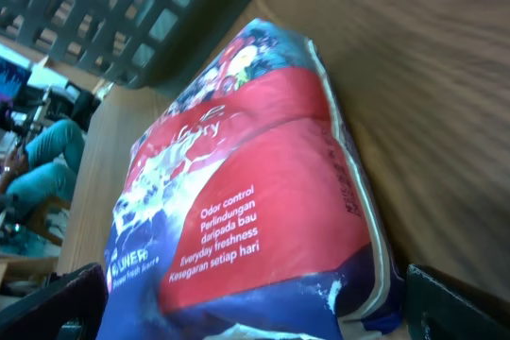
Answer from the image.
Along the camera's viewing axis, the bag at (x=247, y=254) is 97 millimeters out.
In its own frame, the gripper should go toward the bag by 1 millimeter to the left and 6 millimeters up.
